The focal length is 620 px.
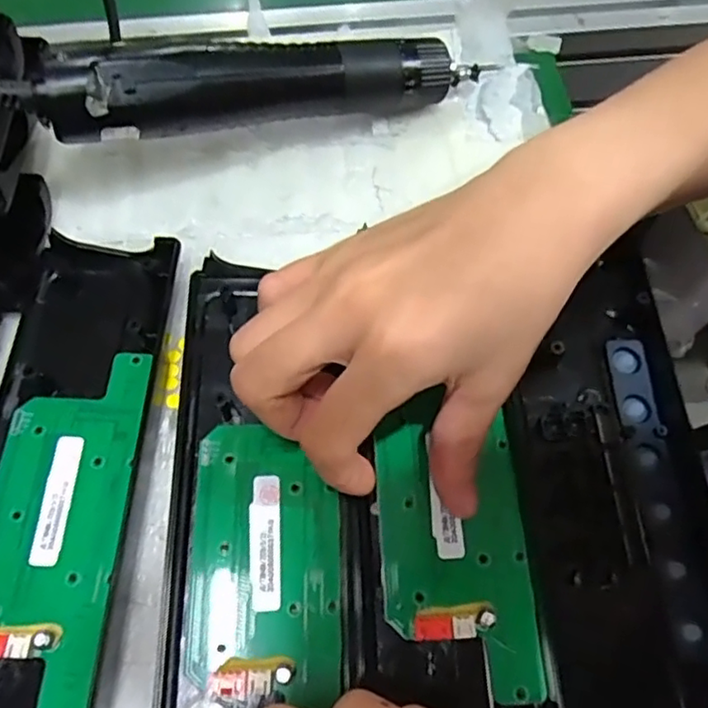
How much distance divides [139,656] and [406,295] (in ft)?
0.536

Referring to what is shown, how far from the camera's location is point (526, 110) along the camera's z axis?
346mm

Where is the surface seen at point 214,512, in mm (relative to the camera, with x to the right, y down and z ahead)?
(-54, 61, 240)

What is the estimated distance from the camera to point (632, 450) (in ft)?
0.855

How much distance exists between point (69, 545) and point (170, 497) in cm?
3.9

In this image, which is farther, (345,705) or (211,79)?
(211,79)

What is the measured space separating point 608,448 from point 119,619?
0.669 feet

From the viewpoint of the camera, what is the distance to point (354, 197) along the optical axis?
31.3cm

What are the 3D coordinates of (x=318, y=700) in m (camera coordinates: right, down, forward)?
(-0.012, 0.116, 0.209)

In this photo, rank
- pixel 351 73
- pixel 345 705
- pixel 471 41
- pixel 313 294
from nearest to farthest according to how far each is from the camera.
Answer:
pixel 345 705, pixel 313 294, pixel 351 73, pixel 471 41

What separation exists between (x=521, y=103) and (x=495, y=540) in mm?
243

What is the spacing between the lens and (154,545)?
0.244 m

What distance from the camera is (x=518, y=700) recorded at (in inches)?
8.46

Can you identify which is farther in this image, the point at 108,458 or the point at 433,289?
the point at 108,458

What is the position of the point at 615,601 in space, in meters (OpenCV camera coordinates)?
(0.100, 0.095, 0.238)

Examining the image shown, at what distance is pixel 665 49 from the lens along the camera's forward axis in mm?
404

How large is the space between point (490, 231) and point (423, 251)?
0.023 meters

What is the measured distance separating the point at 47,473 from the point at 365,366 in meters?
0.141

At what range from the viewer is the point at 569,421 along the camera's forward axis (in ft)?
0.863

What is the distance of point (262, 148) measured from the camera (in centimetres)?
32.9

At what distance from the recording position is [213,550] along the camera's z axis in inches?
9.26

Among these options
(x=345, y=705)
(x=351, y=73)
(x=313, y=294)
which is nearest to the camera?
(x=345, y=705)

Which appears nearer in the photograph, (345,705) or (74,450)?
(345,705)
